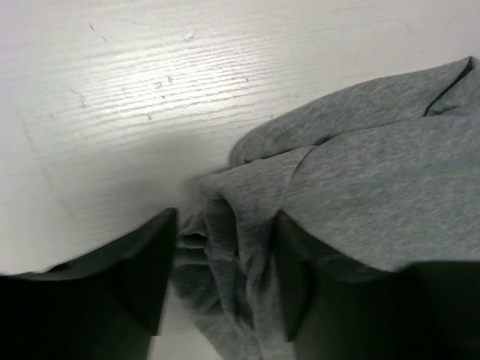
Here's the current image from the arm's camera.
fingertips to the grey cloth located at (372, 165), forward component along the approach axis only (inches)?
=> 1.1 in
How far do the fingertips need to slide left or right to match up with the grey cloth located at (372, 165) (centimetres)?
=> right by 8.0 cm
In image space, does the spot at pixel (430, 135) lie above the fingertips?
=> yes
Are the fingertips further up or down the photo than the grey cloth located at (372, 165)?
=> down
